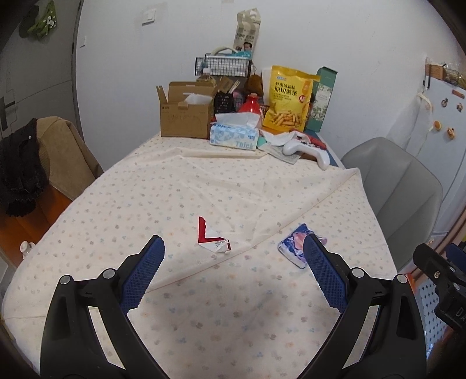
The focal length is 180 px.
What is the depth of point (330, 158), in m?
0.598
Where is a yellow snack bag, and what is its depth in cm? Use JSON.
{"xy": [290, 90], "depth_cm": 63.8}
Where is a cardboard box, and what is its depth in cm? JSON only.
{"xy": [182, 119], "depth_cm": 51.9}
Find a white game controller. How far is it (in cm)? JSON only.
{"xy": [293, 145], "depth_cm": 52.2}
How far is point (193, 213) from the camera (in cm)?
30.3
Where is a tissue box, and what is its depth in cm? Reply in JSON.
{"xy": [240, 137], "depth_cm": 49.3}
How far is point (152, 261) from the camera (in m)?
0.089
